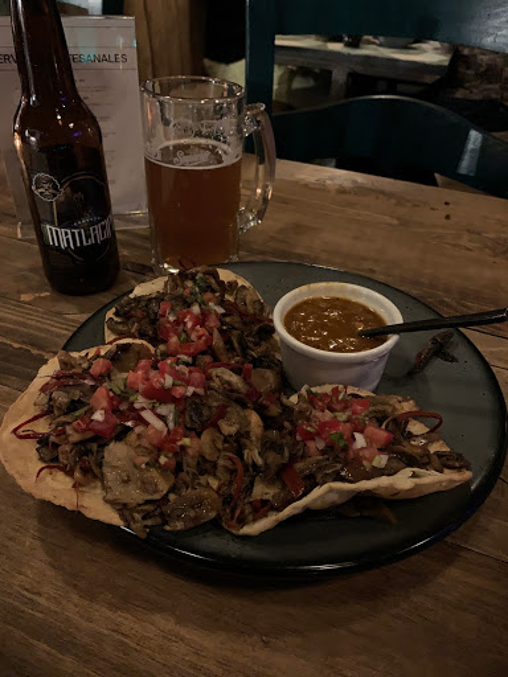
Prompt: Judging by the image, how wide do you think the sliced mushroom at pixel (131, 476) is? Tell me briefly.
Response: I'd estimate 37 mm.

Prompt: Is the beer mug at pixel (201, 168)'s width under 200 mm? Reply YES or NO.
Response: YES

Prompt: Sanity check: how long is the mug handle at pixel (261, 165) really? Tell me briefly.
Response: It's 99 mm long.

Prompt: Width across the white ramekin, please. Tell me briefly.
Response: About 81 mm.

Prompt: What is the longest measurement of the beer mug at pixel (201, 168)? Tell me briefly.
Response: Best guess, 138 mm.

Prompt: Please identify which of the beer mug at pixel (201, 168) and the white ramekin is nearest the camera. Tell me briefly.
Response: It's the white ramekin.

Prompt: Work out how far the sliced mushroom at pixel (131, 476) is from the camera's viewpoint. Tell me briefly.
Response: It's about 422 mm away.

